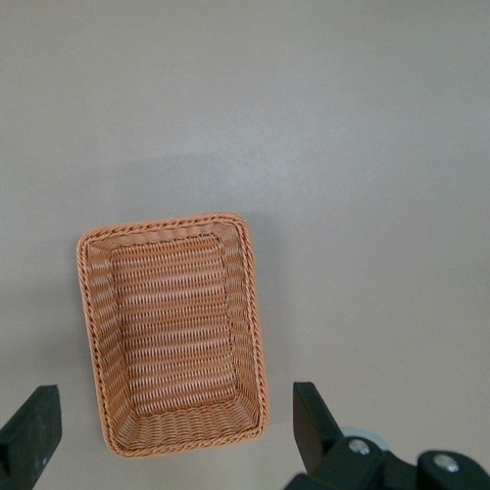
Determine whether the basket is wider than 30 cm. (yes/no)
No
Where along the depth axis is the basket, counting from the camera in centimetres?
Approximately 61.1 cm
